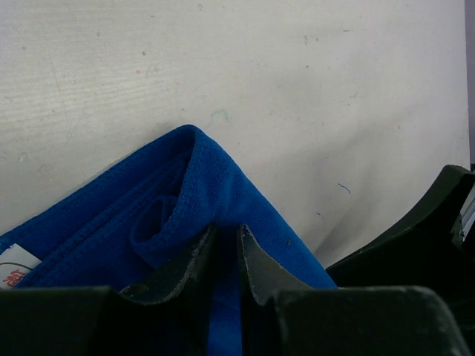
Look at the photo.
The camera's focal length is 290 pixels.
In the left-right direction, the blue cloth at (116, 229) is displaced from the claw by 51 mm left.
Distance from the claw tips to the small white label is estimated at 89 mm.
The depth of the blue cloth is 134 mm.
